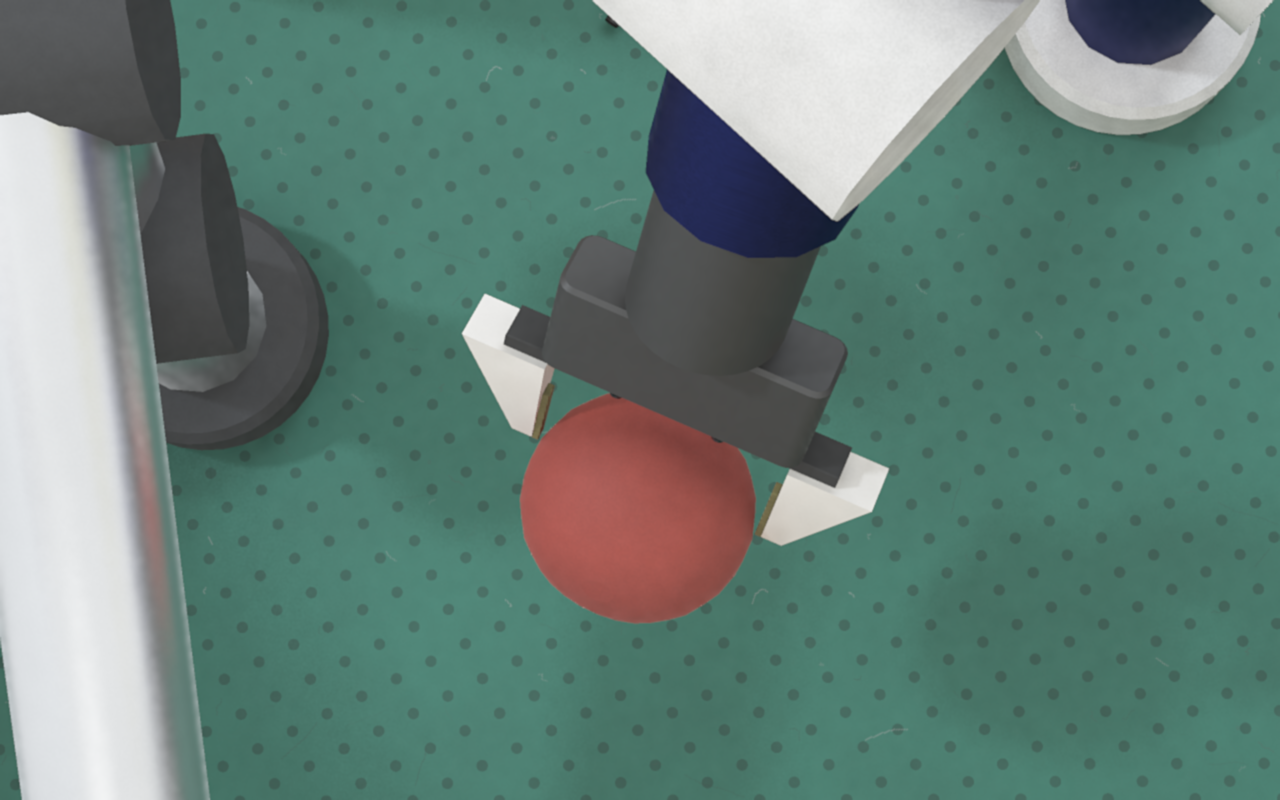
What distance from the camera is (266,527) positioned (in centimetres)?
95.1

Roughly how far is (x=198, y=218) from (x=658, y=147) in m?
0.199

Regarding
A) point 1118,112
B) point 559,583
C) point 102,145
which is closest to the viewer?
point 102,145

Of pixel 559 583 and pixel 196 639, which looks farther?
pixel 196 639

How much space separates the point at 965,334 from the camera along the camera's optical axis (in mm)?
956

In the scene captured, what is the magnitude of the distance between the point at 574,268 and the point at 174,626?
16.9cm

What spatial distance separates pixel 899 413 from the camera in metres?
0.952

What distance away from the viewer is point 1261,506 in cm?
94.6

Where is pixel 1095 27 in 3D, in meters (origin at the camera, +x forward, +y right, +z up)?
(0.910, 0.179, 0.146)

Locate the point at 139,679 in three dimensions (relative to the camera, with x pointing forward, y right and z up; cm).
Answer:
(70.5, -15.2, -8.5)

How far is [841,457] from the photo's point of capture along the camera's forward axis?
712mm

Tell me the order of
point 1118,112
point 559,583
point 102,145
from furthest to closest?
point 1118,112, point 559,583, point 102,145

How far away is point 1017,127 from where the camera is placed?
965mm

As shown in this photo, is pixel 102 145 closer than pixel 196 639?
Yes

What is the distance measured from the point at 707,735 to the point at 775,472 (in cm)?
11.1

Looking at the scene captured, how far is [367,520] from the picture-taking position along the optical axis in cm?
95.1

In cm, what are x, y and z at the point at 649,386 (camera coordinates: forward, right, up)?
(69.9, 0.3, 0.4)

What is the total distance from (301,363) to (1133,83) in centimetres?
35.2

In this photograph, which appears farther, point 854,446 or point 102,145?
point 854,446

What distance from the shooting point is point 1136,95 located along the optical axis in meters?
0.930

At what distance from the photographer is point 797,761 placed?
0.938 meters

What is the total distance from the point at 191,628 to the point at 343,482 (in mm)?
86

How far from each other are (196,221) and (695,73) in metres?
0.241
